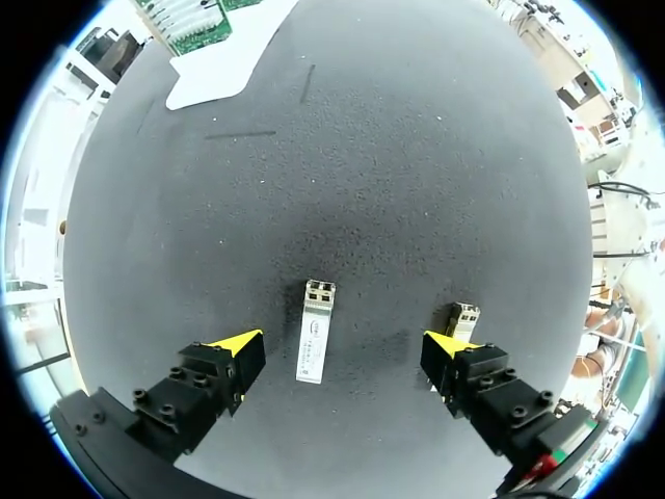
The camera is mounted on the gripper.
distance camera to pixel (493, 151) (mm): 118
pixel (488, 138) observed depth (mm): 118
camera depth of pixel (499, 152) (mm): 118
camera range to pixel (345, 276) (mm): 110
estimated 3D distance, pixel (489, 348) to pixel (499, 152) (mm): 137
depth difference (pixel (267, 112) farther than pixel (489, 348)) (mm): 43
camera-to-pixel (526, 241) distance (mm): 116
